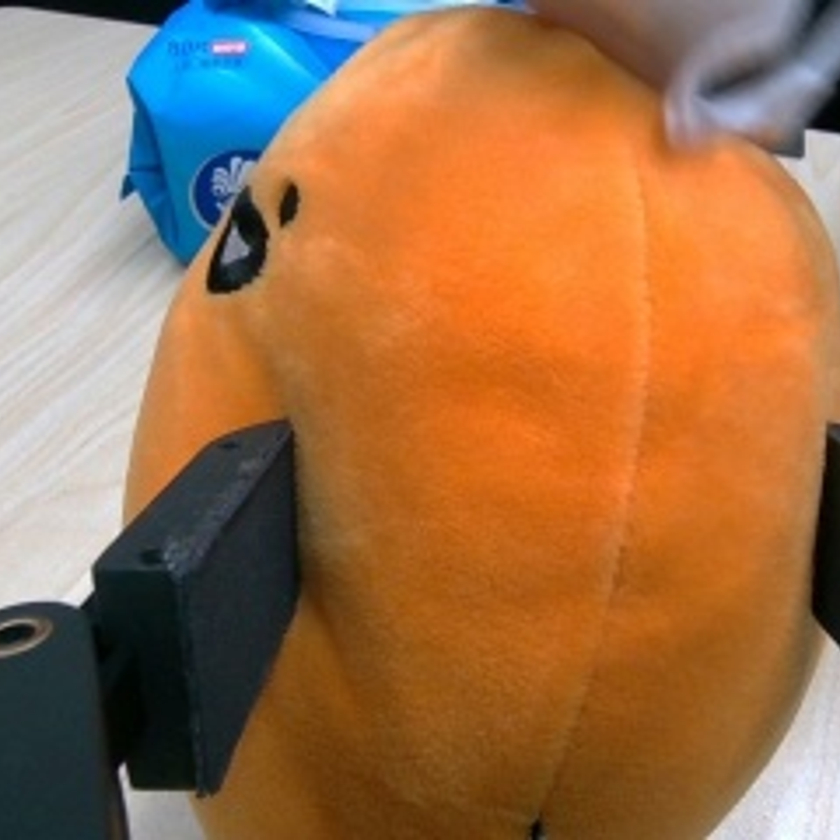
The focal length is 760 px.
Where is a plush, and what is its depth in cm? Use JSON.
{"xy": [512, 292], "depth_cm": 7.2}
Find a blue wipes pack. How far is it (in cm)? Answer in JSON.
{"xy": [239, 61], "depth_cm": 24.7}
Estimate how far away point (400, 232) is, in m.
0.076
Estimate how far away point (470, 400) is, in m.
0.074
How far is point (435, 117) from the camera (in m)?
0.078
